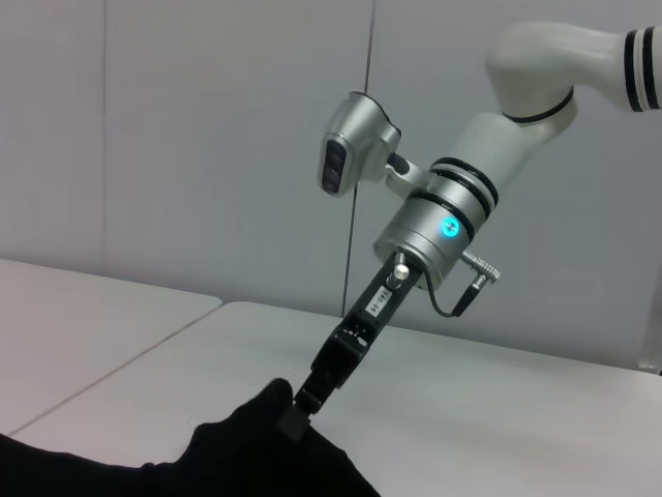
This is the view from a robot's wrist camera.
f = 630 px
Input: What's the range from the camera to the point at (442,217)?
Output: 479 mm
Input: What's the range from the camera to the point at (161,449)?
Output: 512 mm
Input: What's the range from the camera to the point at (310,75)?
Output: 846 mm
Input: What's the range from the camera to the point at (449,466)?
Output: 529 mm
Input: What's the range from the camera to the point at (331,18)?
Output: 824 mm
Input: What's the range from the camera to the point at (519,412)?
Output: 643 mm
